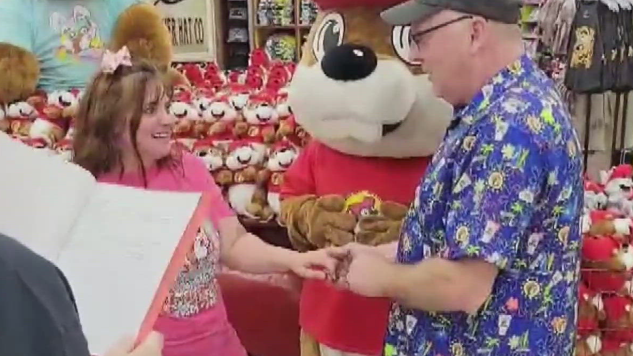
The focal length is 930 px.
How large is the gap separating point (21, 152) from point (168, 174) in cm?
94

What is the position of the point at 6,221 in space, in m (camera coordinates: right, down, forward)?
(-0.33, 0.05, 0.99)

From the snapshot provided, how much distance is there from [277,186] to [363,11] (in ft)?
2.19

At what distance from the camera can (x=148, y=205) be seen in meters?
1.18

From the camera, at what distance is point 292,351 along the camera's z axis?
2807 millimetres

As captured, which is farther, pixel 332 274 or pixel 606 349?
pixel 606 349

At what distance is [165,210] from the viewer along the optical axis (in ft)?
3.87

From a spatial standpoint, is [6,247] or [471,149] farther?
[471,149]

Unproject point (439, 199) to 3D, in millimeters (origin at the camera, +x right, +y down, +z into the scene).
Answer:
(226, 40, 1713)

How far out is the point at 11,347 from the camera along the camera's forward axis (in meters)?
0.66

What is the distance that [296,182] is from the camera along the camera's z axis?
2.43 meters

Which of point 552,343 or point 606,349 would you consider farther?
point 606,349

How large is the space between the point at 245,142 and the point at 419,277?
128cm

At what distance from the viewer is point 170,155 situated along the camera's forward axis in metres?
2.01

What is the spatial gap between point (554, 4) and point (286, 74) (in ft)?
13.4

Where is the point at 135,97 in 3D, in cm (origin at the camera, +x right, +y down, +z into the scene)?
(-37, -17, 192)

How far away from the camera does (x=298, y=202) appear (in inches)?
91.8

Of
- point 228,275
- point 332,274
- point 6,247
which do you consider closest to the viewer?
point 6,247

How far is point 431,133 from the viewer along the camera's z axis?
7.31 ft

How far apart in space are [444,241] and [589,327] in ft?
4.49

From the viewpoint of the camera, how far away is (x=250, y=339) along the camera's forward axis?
9.16 ft

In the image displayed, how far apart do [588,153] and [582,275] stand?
4338 millimetres

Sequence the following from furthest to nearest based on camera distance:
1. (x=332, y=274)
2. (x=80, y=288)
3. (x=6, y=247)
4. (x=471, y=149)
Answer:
(x=332, y=274) > (x=471, y=149) > (x=80, y=288) > (x=6, y=247)
